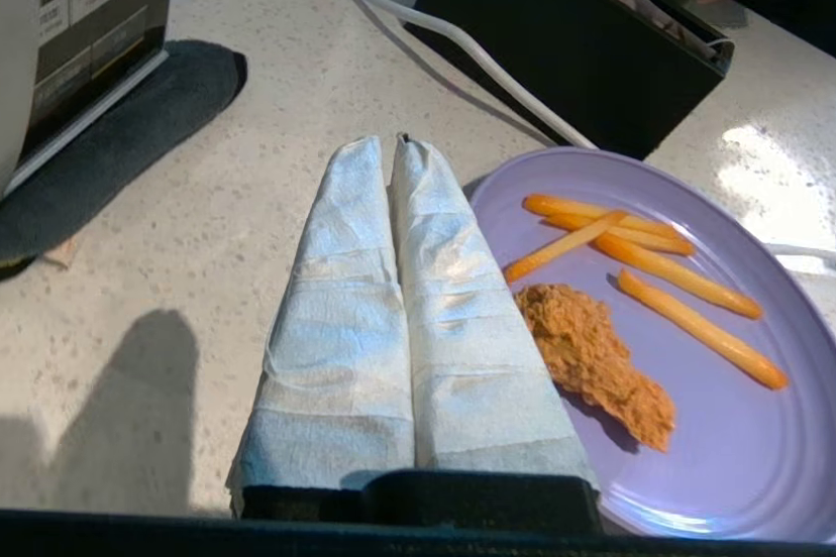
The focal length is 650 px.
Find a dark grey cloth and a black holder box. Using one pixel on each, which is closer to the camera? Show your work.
Dark grey cloth: pixel (194, 84), depth ≈ 30.9 cm
Black holder box: pixel (589, 56), depth ≈ 36.1 cm
Depths: 30.9 < 36.1
Answer: dark grey cloth
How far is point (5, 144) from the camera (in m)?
0.187
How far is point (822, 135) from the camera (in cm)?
49.4
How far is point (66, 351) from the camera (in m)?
0.242
